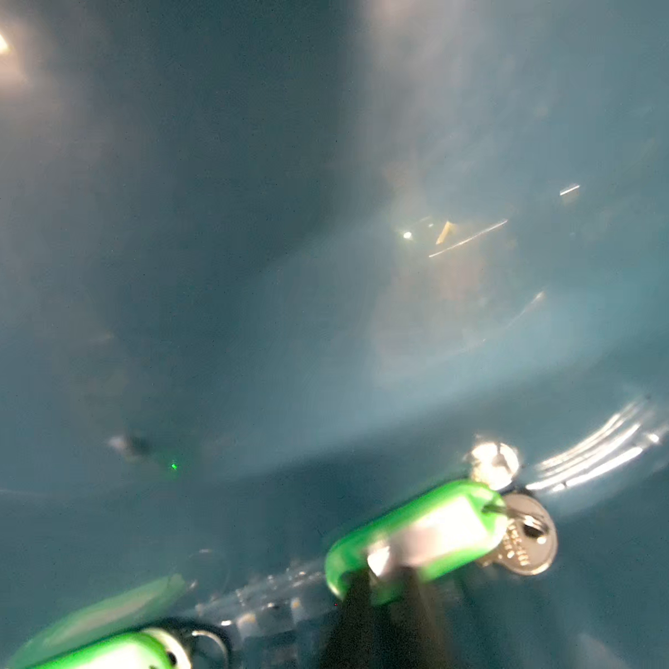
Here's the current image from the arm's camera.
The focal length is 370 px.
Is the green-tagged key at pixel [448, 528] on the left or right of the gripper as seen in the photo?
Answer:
right
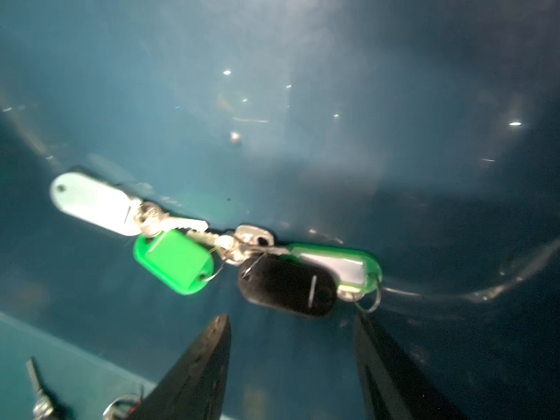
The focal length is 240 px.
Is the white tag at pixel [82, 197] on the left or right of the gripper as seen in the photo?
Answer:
left
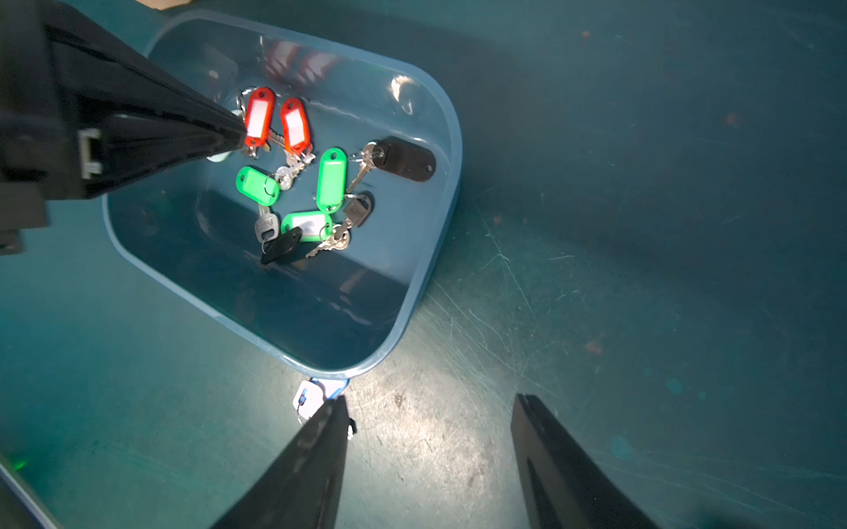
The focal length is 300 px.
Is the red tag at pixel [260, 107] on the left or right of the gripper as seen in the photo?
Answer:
left
